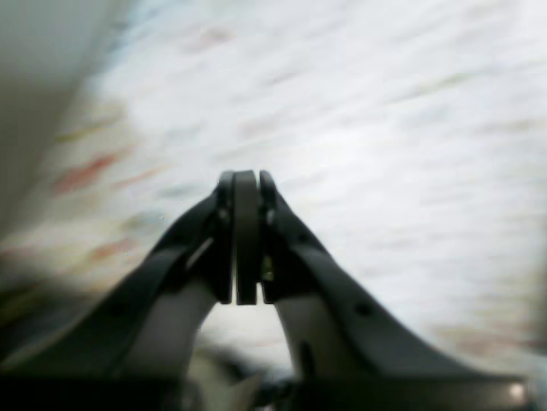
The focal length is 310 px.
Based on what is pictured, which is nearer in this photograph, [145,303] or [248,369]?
[145,303]

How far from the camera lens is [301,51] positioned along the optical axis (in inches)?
8.05

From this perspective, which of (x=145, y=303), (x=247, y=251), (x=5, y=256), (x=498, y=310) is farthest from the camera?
(x=498, y=310)

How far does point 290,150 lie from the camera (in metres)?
0.205

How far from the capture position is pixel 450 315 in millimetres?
224

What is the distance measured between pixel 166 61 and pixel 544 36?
0.257m

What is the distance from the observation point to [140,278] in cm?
6.9

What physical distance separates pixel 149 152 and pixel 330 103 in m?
0.121

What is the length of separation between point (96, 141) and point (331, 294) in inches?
6.91

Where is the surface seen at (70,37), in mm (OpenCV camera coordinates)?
(-127, -105, 182)

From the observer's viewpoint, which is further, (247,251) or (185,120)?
(185,120)

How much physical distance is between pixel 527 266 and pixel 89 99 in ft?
1.021

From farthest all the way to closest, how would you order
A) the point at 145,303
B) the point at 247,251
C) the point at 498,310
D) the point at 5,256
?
the point at 498,310 → the point at 5,256 → the point at 247,251 → the point at 145,303

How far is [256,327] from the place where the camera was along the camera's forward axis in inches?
7.54

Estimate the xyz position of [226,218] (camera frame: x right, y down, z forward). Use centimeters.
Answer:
(-1.5, 0.4, 9.5)

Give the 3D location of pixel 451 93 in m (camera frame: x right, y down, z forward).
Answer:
(0.119, -0.075, 0.221)

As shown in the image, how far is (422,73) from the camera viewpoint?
21.8cm

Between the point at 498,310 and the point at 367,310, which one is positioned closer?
the point at 367,310

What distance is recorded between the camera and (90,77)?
0.184 metres

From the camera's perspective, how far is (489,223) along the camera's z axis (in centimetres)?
22.7

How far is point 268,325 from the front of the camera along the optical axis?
194 millimetres

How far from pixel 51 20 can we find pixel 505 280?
0.343 metres

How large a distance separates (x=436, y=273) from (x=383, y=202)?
61 millimetres
